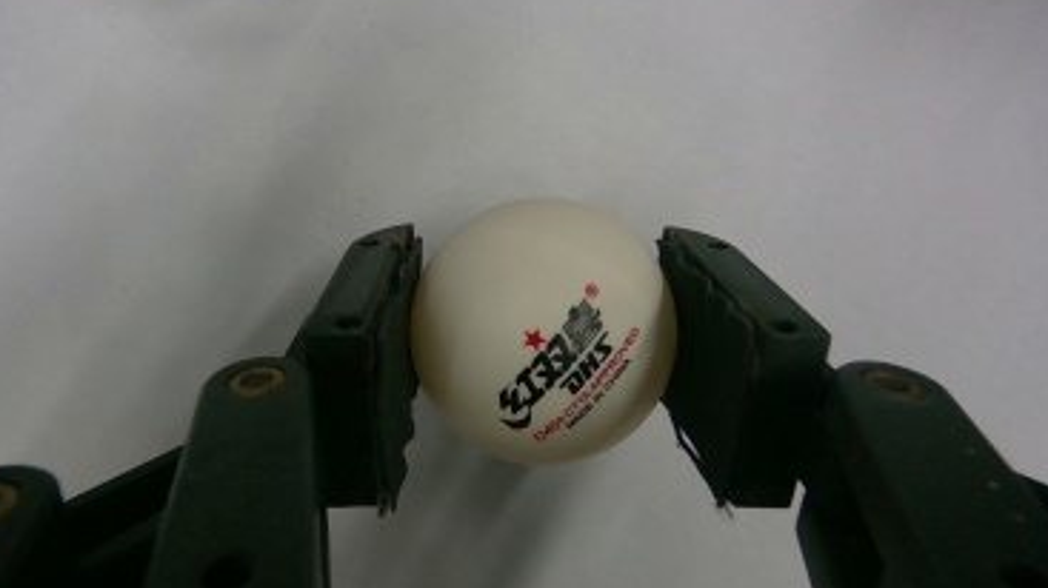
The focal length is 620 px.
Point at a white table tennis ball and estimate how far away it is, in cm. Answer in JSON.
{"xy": [543, 321], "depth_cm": 6.8}
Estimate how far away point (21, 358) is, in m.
0.12
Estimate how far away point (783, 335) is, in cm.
6.6
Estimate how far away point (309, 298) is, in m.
0.12
